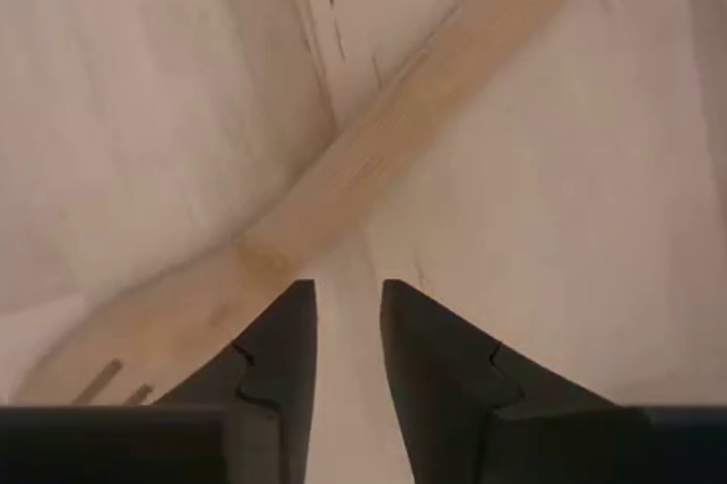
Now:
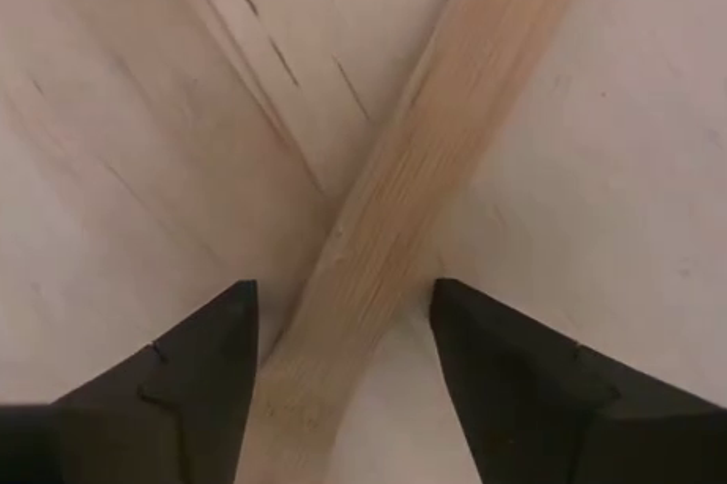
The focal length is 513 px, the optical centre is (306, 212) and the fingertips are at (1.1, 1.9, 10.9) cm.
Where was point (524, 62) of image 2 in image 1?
[477, 86]
